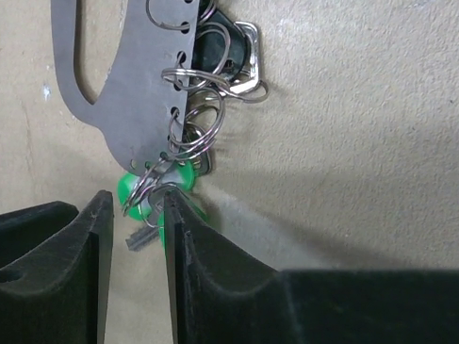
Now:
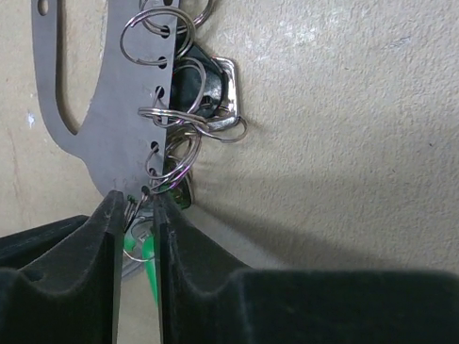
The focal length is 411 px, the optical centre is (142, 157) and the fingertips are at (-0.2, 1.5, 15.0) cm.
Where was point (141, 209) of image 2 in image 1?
[158, 176]
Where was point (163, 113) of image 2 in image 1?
[187, 73]
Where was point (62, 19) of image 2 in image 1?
out of view
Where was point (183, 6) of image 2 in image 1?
out of view
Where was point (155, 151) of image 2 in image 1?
[174, 117]
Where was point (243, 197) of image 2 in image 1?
[262, 160]
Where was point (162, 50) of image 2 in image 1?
[185, 15]
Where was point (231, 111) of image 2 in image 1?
[252, 75]
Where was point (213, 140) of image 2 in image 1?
[235, 101]
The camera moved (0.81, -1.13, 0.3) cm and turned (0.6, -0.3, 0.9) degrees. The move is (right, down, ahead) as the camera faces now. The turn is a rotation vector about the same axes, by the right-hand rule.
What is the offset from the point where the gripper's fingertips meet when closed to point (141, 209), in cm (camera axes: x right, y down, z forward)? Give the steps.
In image 1: (158, 176)
Lens distortion: small
Corrected for the turn = (158, 176) rotated by (-0.6, 0.3, -0.9) degrees = (160, 180)
Disparity in y = 180 - 209 = -29 px
Pixels from centre = 180 - 157 = 23 px
Depth = (focal length * move down - pixels from centre * move ahead) / disparity = (411 * (-1.13) - 23 * 0.3) / (-29) = (-464.43 - 6.9) / (-29) = -471.33 / (-29) = 16.3 cm
Right of the camera = (x - centre x) * depth / focal length = (141 - 142) * 16.3 / 411 = 0.0 cm
Down from the camera = (y - centre y) * depth / focal length = (209 - 157) * 16.3 / 411 = 2.1 cm
From the fingertips = (right, down, depth) - fingertips = (0.0, 2.1, 16.3) - (-0.2, 1.5, 15.0) = (0.2, 0.6, 1.3) cm
Is that point where the fingertips would close? maybe
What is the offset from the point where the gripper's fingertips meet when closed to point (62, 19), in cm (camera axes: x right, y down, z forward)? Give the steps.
In image 1: out of view, so can't triangulate
Depth by eye ≈ 17.4 cm
Right of the camera = (x - centre x) * depth / focal length = (62 - 142) * 17.4 / 411 = -3.4 cm
Down from the camera = (y - centre y) * depth / focal length = (19 - 157) * 17.4 / 411 = -5.8 cm
From the fingertips = (right, down, depth) - fingertips = (-3.4, -5.8, 17.4) - (-0.2, 1.5, 15.0) = (-3.2, -7.3, 2.4) cm
Is that point where the fingertips would close? no
